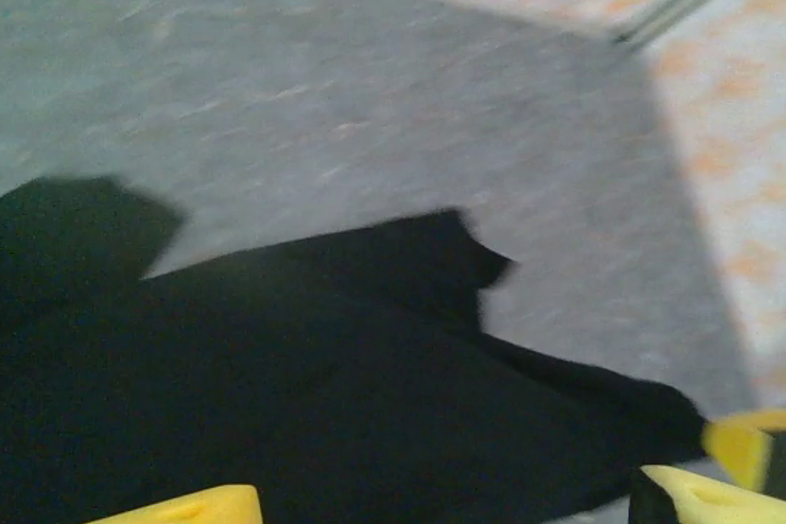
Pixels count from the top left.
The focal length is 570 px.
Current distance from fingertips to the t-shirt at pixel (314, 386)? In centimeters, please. 28.3 cm
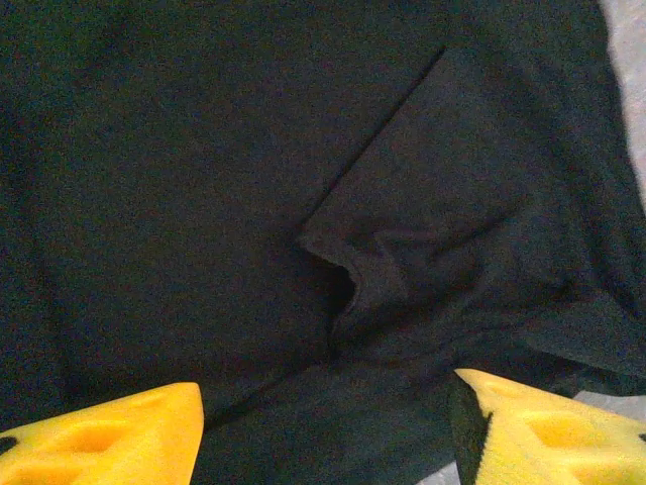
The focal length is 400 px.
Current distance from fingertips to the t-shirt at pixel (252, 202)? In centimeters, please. 12.6 cm
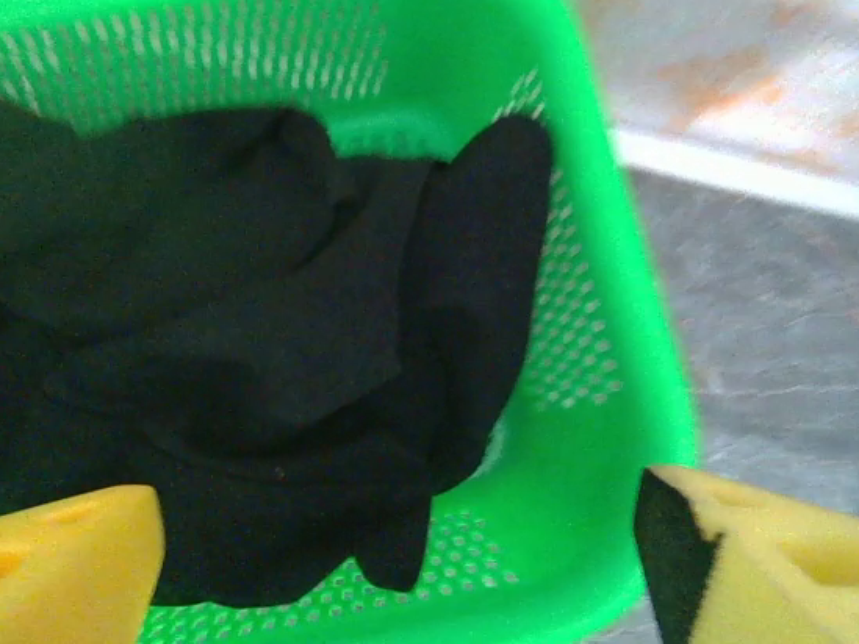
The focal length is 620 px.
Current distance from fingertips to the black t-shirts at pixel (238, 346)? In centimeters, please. 11.1 cm
